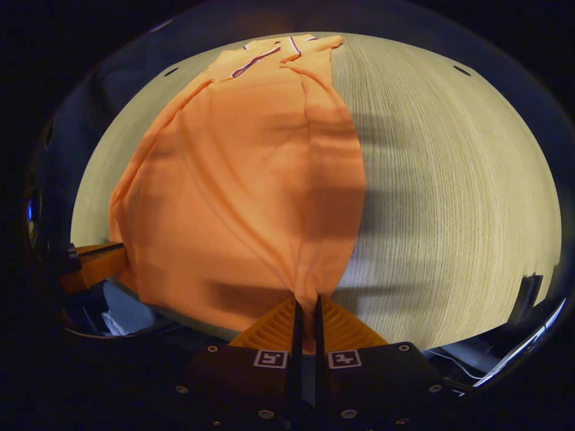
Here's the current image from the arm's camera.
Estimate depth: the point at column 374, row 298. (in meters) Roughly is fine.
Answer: 0.12 meters
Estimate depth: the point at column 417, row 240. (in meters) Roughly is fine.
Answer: 0.12 meters
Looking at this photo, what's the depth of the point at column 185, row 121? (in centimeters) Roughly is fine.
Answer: 20 centimeters
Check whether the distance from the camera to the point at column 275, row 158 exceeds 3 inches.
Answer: yep
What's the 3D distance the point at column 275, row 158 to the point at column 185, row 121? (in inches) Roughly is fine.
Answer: 6 inches
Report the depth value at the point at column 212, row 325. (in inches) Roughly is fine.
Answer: 6 inches
